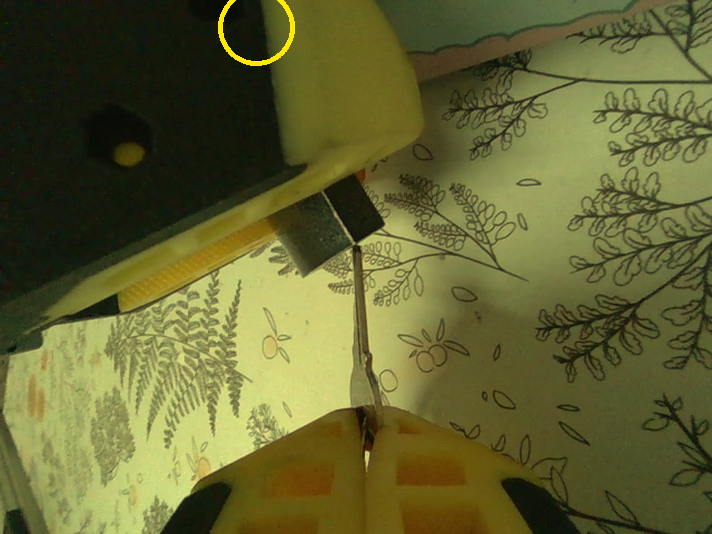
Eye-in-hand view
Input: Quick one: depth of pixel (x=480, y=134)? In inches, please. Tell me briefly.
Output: That's 3.8 inches.
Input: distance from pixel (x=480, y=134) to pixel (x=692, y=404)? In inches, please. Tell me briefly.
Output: My estimate is 2.5 inches.
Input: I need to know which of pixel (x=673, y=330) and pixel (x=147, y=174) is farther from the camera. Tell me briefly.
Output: Pixel (x=673, y=330) is the more distant one.
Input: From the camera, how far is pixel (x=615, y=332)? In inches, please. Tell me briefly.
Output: Depth: 3.0 inches.
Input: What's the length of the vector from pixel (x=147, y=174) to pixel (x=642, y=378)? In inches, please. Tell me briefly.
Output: They're about 3.1 inches apart.
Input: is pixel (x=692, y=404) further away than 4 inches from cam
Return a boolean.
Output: false
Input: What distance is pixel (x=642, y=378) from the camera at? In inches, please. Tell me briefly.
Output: 2.9 inches from the camera.
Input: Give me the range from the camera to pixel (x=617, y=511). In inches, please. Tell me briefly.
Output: Depth: 2.9 inches.
